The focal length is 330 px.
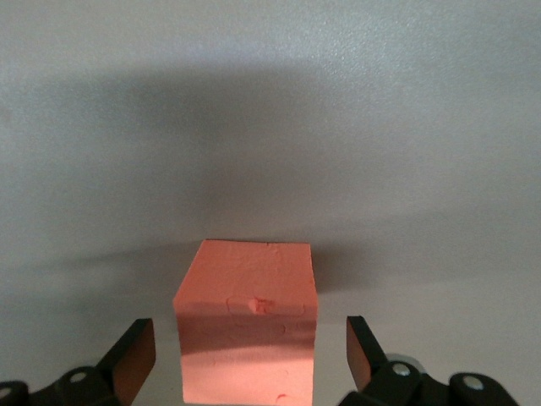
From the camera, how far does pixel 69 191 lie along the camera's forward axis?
0.179m

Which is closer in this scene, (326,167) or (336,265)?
(326,167)

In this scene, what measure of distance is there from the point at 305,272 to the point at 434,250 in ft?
0.271

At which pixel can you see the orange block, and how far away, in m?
[244,322], 0.135 m

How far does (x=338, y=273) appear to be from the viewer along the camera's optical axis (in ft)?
0.634

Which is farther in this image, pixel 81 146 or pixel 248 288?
pixel 81 146

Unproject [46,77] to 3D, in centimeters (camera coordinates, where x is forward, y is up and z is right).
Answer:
(15.8, 6.2, -11.0)

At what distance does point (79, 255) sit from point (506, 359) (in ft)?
0.915

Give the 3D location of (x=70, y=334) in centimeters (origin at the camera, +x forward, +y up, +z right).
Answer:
(21.4, -8.6, -13.4)

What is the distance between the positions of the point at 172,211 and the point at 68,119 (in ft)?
0.227

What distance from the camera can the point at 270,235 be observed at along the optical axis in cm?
18.5

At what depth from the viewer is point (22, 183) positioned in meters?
0.178

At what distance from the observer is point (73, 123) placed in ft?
0.544

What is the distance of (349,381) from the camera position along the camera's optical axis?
22.3 centimetres

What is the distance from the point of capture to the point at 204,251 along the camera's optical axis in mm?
174

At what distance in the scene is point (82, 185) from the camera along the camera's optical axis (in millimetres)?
177

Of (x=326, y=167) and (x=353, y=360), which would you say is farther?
(x=326, y=167)

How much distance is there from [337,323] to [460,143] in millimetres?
126
